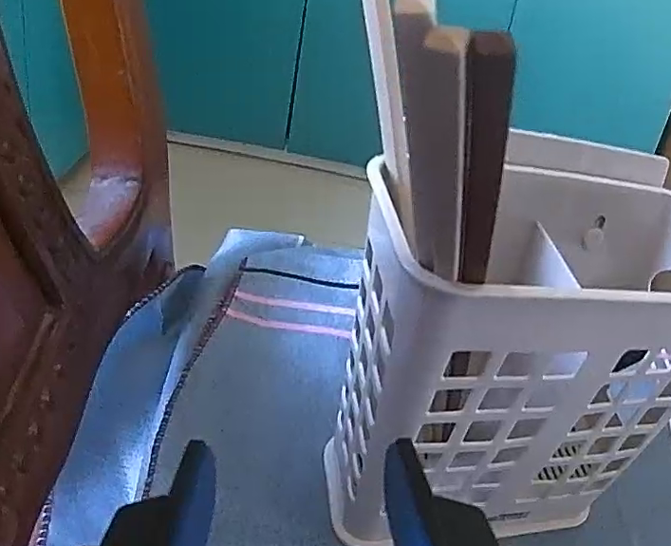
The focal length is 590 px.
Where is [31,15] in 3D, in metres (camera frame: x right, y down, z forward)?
(-0.513, -0.455, 0.838)

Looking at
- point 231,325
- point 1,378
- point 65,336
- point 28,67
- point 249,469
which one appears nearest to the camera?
point 1,378

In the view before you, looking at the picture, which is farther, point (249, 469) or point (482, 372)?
point (249, 469)

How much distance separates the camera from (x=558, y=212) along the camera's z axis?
0.217 m

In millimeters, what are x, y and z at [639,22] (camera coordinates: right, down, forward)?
(647, -536, 1033)

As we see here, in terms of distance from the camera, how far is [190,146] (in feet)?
4.419

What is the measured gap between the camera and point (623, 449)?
0.707 ft

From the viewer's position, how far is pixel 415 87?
0.100 meters

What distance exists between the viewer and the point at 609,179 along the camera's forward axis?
0.703 feet

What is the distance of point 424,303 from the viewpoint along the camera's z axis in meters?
0.153

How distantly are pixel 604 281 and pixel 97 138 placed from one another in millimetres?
241

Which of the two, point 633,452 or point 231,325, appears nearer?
point 633,452

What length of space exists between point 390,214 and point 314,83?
3.716ft

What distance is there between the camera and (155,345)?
0.976 feet

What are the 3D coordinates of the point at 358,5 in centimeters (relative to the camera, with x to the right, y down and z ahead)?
(5.3, -55.2, 111.2)

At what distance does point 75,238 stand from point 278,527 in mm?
147

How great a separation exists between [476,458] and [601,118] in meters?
1.200

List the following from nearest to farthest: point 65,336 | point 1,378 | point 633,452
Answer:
point 1,378 → point 65,336 → point 633,452

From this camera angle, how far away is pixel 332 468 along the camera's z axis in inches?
10.19

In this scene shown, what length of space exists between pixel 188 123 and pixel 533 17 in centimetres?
81.2

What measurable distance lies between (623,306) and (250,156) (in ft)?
4.151

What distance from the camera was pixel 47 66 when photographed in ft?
3.087

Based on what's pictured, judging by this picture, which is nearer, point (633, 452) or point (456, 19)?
point (633, 452)
